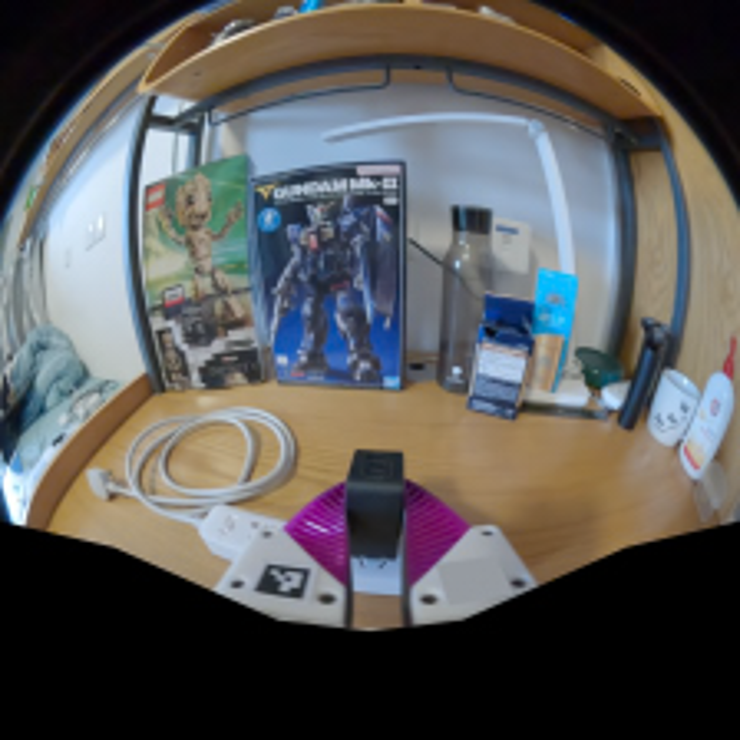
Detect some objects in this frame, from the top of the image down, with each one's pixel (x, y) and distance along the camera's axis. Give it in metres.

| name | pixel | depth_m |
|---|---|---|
| Gundam model kit box | [328, 239] | 0.315 |
| gray water bottle | [467, 265] | 0.326 |
| Gundam model kit box | [196, 272] | 0.352 |
| dark blue small box | [503, 341] | 0.302 |
| dark green object | [599, 368] | 0.375 |
| white desk lamp | [569, 391] | 0.347 |
| white extension cord | [196, 507] | 0.213 |

